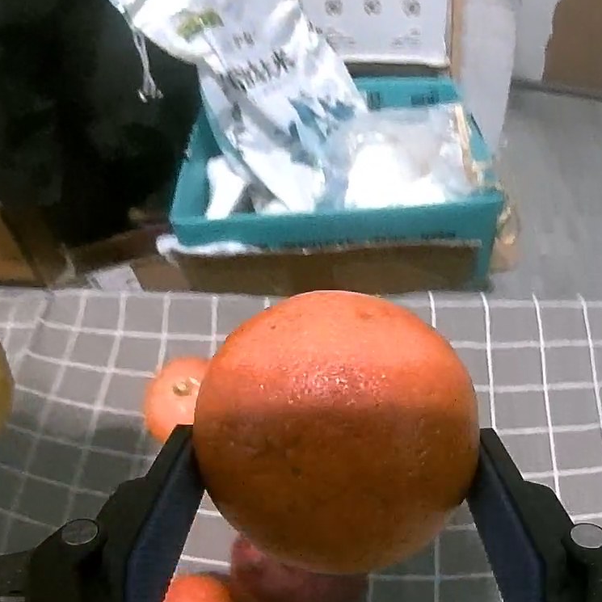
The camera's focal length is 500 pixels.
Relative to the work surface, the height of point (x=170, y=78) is 3.4 centimeters.
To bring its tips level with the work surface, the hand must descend 17.5 centimeters.
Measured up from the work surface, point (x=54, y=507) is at 0.0 centimeters.
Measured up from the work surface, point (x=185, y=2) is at 15.0 centimeters.
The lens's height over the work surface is 30.0 centimeters.
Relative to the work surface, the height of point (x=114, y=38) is 9.2 centimeters.
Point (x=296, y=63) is 3.1 centimeters above the work surface.
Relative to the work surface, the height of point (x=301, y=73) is 2.0 centimeters.
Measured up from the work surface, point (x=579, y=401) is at 0.0 centimeters.
